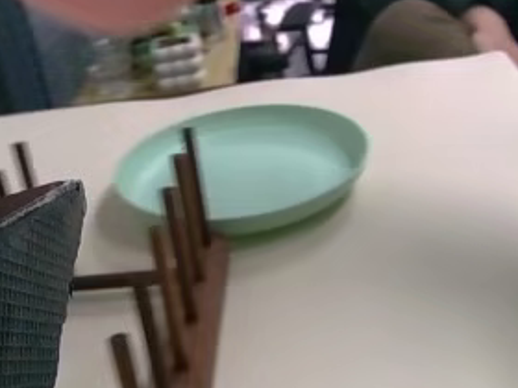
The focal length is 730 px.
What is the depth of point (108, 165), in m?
0.601
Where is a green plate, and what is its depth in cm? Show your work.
Pixel: (276, 161)
Opposite edges: (115, 187), (365, 156)
Span in the image = sqrt((365 - 115)^2 + (187 - 156)^2) = 252 px
Actual span ≈ 18.3 cm
Depth = focal length * actual span / span in the image = 730 * 18.3 / 252 = 53.0 cm
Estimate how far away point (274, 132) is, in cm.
61.9
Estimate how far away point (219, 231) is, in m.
0.466
